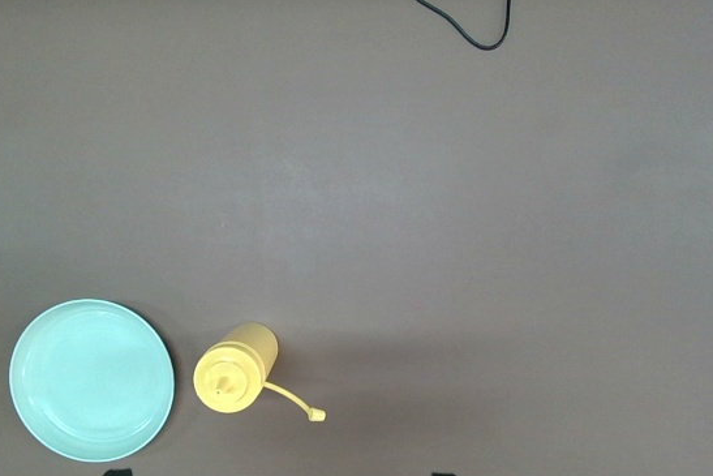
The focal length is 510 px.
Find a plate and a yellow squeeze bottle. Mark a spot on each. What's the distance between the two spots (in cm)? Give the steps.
Plate: at (91, 374), depth ≈ 61.6 cm
Yellow squeeze bottle: at (231, 372), depth ≈ 44.7 cm
Difference across the image ≈ 20.3 cm
Depth difference = 61.6 - 44.7 = 16.9 cm
Total distance = √(difference across the image² + depth difference²) = √(20.3² + 16.9²) = 26.4 cm
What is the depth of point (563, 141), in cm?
59.5
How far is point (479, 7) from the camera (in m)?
0.58
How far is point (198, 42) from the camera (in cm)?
58.9
